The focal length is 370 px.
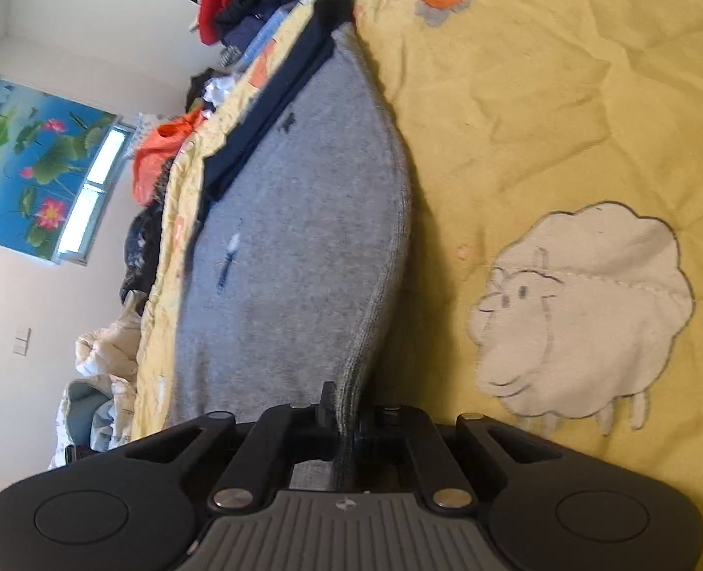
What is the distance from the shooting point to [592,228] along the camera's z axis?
95 mm

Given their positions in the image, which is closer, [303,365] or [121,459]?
[121,459]

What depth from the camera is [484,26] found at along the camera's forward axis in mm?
158

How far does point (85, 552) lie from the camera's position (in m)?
0.032

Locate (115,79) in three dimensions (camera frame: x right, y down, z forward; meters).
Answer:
(-1.906, -1.720, 2.245)

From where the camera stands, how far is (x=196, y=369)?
1.192 feet

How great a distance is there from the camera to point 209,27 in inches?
59.08

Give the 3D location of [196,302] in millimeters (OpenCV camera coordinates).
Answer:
(-193, 20, 438)

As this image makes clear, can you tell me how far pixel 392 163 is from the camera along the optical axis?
0.179m

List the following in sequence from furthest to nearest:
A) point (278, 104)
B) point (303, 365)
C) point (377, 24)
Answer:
point (278, 104) → point (377, 24) → point (303, 365)

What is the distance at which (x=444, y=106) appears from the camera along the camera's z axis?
0.168 meters

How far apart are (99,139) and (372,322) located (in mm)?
2910

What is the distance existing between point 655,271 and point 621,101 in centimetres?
6.2

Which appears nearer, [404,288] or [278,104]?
[404,288]

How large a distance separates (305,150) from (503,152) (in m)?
0.190

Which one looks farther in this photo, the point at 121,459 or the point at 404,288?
the point at 404,288

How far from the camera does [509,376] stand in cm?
10.6

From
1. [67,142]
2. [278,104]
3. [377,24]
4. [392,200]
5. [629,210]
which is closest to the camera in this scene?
[629,210]

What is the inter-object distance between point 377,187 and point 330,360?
0.091 metres

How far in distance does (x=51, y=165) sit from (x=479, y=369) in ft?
9.326

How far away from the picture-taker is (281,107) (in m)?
0.384

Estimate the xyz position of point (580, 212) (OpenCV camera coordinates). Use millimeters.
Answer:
(72, -24, 100)

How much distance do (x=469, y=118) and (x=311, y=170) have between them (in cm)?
14.0
